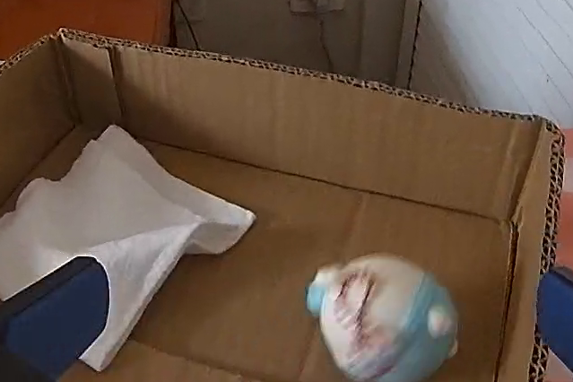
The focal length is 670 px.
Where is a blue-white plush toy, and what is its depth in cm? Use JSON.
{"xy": [385, 317], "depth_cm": 21.1}
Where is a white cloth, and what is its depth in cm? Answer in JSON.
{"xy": [116, 208], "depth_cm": 29.6}
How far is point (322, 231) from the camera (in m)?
0.30
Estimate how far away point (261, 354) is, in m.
0.25
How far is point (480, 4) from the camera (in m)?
0.73
